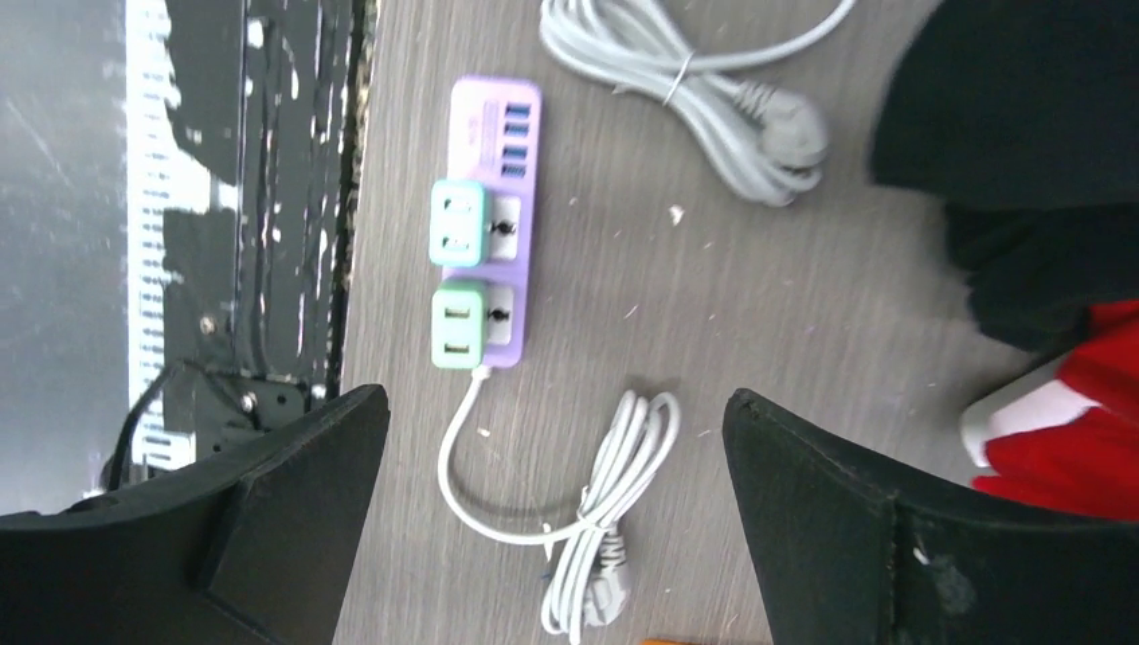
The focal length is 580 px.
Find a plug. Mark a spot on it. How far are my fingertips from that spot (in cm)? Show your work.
Where the fingertips would meet: at (550, 400), depth ≈ 14.9 cm
Plug: at (461, 198), depth ≈ 27.6 cm
Ahead = object depth - fingertip depth = 27.6 - 14.9 = 12.7 cm
Right of the fingertips ≈ -4.5 cm
Down from the fingertips ≈ -8.1 cm
Straight-line distance = √(ahead² + right² + down²) = √(12.7² + (-4.5)² + (-8.1)²) = 15.7 cm
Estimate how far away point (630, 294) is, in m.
0.361
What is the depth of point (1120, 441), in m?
0.239
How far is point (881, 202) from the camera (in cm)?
34.8
